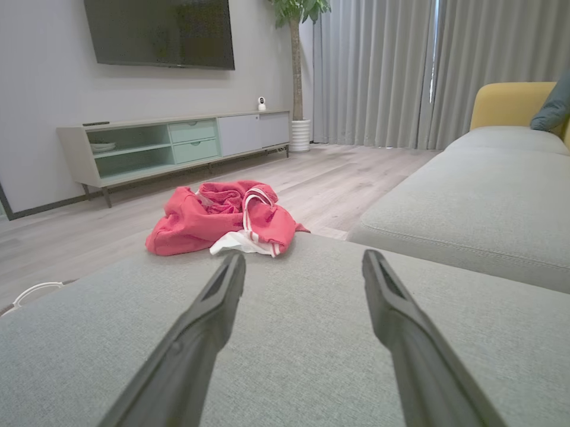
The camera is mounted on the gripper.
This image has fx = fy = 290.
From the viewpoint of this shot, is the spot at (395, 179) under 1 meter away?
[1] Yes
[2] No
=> [2]
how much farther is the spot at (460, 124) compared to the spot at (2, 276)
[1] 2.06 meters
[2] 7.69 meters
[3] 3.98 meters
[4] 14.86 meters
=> [1]
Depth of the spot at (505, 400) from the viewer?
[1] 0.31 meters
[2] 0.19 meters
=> [2]
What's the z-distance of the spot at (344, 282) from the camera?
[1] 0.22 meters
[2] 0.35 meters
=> [2]
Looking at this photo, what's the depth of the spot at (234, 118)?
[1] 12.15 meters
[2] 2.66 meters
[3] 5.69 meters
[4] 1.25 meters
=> [2]
